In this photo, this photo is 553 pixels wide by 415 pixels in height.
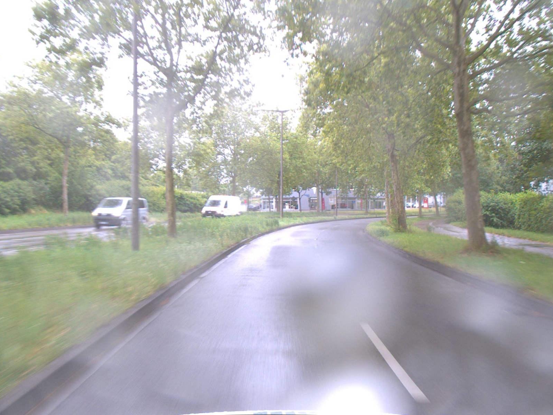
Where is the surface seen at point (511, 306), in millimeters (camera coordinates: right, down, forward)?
(3922, 1575, 9405)

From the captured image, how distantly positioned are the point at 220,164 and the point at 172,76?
5025 cm

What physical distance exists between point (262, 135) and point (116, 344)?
2545 inches

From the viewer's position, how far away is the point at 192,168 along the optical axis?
57.8 metres

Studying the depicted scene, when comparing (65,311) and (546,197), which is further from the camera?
(546,197)

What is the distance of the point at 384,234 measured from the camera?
90.6 feet

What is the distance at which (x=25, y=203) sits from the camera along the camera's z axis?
145 ft

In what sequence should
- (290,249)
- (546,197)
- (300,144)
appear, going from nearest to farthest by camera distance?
(290,249)
(546,197)
(300,144)

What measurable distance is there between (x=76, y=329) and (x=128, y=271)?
3762mm

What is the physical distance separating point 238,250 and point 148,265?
8.11m

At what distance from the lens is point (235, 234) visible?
73.5 feet

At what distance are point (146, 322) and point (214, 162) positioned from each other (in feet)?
195

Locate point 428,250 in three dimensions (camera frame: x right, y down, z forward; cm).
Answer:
(497, 135, 1836)

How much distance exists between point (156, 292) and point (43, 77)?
29694mm

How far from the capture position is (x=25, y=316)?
6.41 meters

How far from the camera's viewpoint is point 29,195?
43.8 metres

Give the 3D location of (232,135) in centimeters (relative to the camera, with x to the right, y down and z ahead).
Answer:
(-522, -812, 6600)

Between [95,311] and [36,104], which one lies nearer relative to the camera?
[95,311]

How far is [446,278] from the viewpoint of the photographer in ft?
42.3

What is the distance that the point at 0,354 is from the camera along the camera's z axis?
180 inches

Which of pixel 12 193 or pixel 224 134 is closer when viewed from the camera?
pixel 12 193

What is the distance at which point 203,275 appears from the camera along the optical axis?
12.6 meters

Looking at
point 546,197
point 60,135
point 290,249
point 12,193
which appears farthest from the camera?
point 12,193
